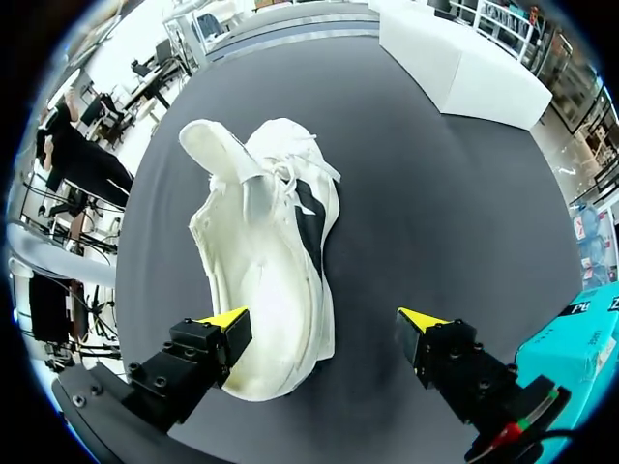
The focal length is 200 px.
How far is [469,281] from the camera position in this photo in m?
0.187

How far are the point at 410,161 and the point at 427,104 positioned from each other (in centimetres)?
16.0

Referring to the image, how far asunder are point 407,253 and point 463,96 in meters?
0.294

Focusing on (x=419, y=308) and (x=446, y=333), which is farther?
(x=419, y=308)

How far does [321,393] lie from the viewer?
0.170 meters

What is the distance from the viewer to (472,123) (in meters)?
0.255

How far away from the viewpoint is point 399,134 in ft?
0.834

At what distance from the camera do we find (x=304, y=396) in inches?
6.70

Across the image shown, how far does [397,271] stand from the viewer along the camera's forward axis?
0.663 feet

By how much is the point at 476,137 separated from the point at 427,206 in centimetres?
19.5

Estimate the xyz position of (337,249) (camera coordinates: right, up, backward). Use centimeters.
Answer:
(1.4, -1.3, -21.5)

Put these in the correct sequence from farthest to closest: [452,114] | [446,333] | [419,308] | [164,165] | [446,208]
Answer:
[164,165] > [452,114] > [446,208] > [419,308] > [446,333]

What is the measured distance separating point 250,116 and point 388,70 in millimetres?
315

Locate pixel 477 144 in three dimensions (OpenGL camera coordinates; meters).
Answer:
(0.256, 0.156, -0.240)

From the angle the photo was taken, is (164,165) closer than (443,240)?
No

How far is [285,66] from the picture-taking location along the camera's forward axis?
1.175 ft

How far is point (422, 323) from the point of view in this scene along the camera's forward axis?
83 mm

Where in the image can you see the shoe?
(266,261)
